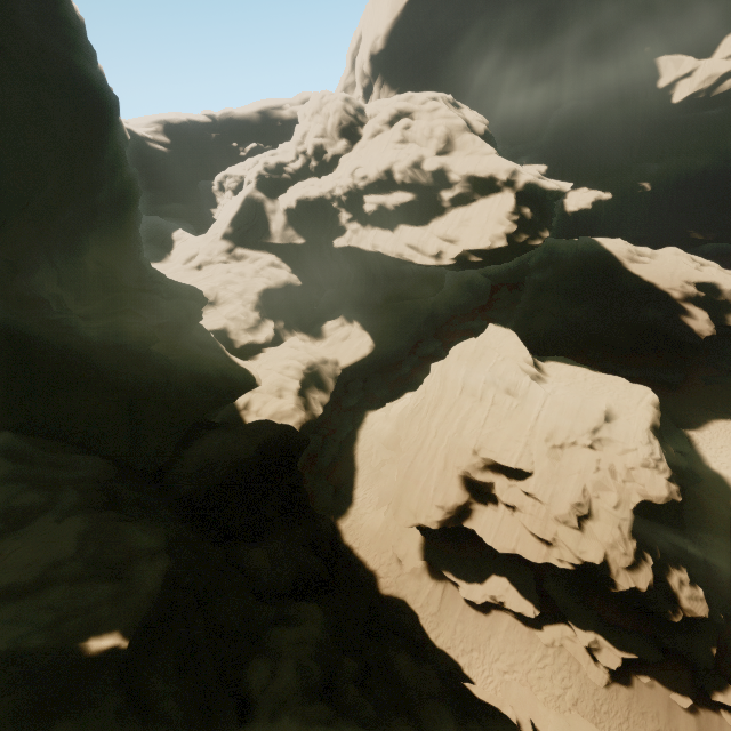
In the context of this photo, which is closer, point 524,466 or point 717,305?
point 524,466

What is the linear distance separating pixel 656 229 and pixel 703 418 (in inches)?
1507

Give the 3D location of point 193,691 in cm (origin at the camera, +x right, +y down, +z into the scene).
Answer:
(-454, 862, 966)

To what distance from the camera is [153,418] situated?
1759cm

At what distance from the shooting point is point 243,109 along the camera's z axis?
69375 mm

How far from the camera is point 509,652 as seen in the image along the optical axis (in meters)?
17.9

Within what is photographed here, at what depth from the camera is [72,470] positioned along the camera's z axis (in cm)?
1389

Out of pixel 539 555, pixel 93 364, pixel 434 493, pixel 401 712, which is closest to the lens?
pixel 401 712

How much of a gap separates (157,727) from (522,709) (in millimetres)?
14868

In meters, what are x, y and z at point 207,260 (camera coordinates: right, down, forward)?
(-17.77, -11.74, 41.06)

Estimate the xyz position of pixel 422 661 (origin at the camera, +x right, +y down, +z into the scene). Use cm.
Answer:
(218, 1144, 1410)

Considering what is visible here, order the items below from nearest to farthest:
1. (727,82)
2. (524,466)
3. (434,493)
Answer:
(524,466), (434,493), (727,82)

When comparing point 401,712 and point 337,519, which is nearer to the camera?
point 401,712

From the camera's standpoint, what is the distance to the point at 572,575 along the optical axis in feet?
62.4

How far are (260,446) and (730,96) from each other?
7331cm

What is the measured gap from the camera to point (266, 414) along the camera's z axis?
28.1 metres

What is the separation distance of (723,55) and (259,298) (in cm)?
6849

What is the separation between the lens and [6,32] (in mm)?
16375

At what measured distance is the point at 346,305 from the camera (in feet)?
139

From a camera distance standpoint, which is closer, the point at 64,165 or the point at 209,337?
the point at 64,165

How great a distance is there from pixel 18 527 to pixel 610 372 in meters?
41.0

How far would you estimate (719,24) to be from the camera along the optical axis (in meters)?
49.9

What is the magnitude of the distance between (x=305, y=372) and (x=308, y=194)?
865 inches
